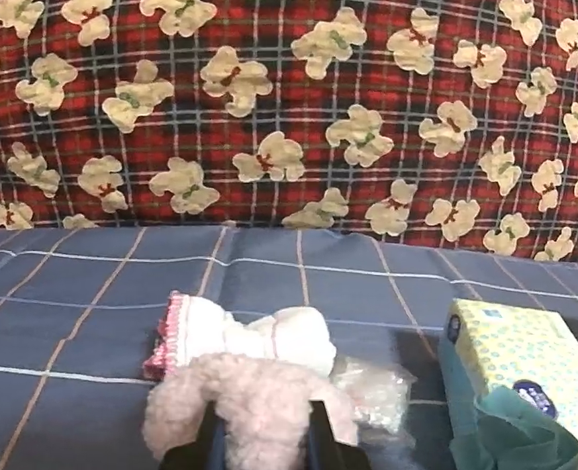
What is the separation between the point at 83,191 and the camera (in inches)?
17.17

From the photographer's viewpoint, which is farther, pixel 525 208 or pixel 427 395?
pixel 525 208

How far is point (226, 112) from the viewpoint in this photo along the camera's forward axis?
0.41m

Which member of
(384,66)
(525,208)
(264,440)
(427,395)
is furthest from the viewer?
(525,208)

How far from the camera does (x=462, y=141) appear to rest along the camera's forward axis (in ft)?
1.48

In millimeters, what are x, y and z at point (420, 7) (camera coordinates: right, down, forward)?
(143, -255, 377)

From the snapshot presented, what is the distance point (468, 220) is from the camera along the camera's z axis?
501 mm

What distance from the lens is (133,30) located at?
355mm

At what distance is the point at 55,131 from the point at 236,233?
0.797ft

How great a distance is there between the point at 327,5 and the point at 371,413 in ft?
1.23

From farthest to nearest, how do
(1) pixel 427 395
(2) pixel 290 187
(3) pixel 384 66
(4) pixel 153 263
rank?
(2) pixel 290 187
(3) pixel 384 66
(4) pixel 153 263
(1) pixel 427 395

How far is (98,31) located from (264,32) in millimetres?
170

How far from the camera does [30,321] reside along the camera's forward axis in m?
0.26

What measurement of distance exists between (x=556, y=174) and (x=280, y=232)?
1.317 feet

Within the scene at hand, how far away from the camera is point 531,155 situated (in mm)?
473

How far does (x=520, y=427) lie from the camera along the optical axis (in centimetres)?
10.2

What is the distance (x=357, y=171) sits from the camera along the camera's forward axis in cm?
45.5

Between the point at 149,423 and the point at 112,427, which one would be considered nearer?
the point at 149,423

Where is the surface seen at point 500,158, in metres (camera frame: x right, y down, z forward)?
(0.271, -0.109, 0.469)

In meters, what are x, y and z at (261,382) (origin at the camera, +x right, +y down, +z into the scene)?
(-0.007, 0.041, 0.107)

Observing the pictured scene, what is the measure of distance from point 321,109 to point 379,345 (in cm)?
25.6

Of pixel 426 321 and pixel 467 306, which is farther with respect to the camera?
pixel 426 321

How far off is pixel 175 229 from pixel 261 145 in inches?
5.38
